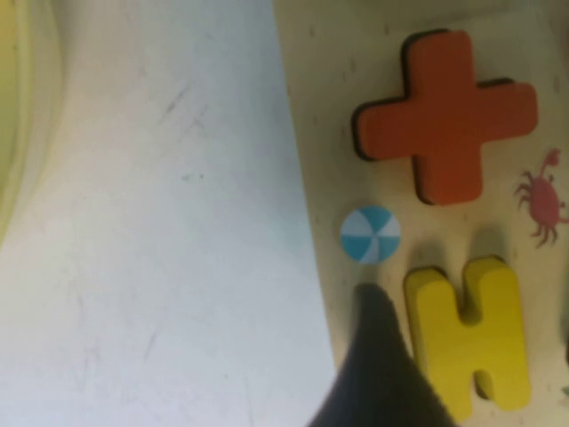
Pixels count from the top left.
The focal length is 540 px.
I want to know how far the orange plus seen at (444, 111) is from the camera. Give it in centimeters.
10.8 centimeters or so.

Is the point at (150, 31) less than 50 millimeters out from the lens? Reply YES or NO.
NO

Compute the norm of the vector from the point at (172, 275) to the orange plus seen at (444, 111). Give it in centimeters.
Just about 7.0 centimeters.

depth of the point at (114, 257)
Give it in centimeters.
Depth: 12.4 centimeters.

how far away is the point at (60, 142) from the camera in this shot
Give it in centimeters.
Close to 11.9 centimeters.

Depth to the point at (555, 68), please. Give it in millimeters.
Maybe 113 millimeters.

